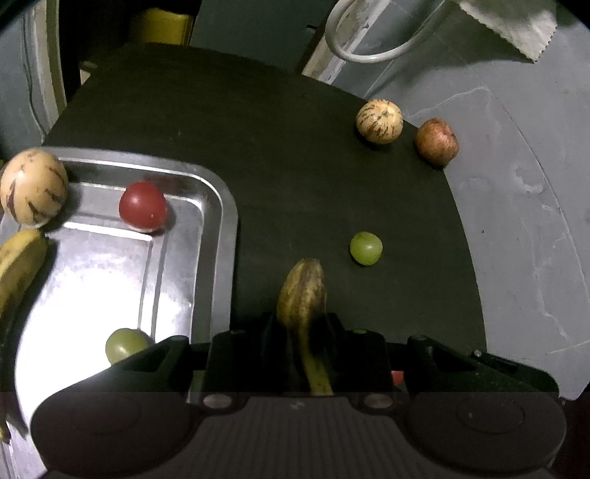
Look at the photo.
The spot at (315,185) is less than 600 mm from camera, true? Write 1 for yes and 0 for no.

1

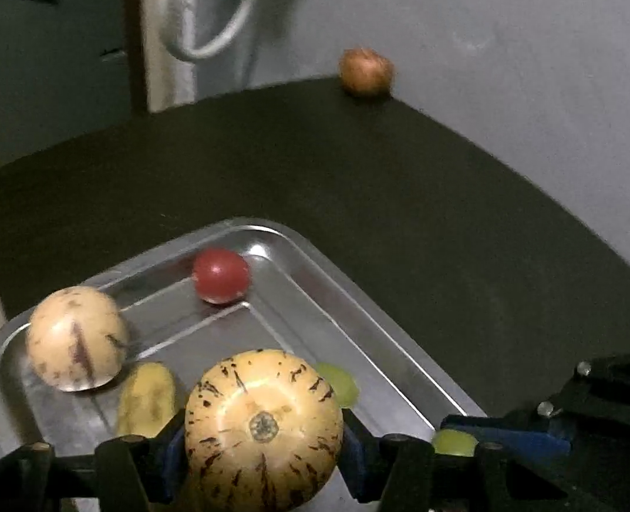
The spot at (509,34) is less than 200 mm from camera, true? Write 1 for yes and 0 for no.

0

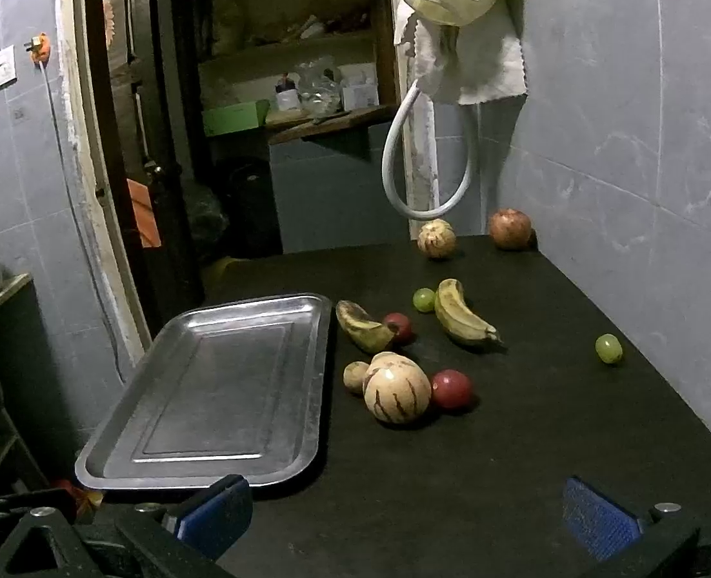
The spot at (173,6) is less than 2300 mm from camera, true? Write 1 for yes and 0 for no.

1

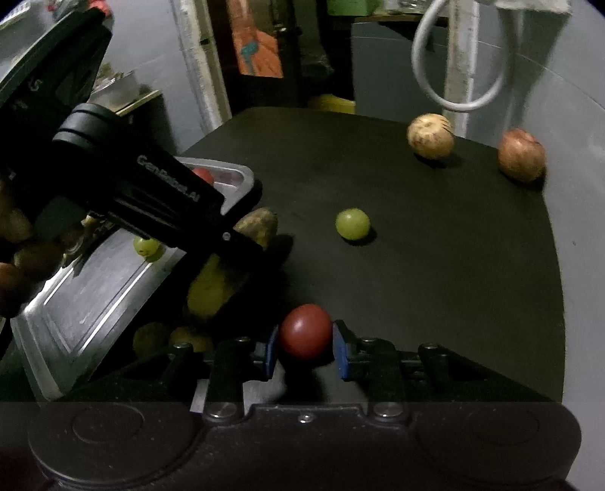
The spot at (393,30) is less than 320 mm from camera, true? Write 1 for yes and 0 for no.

0

